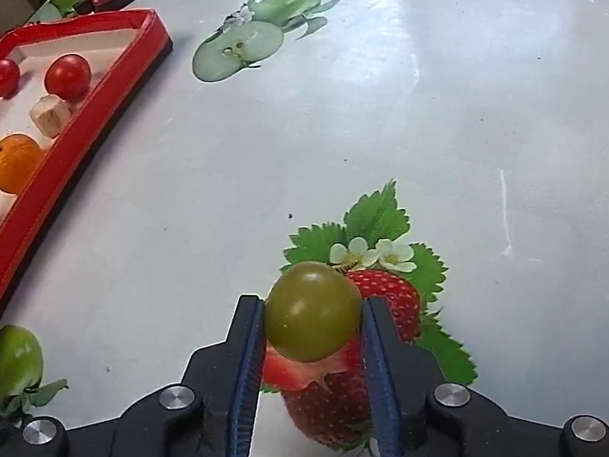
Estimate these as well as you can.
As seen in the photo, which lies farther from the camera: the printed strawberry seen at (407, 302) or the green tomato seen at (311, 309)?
printed strawberry
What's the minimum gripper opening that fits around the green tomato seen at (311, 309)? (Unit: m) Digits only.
0.027
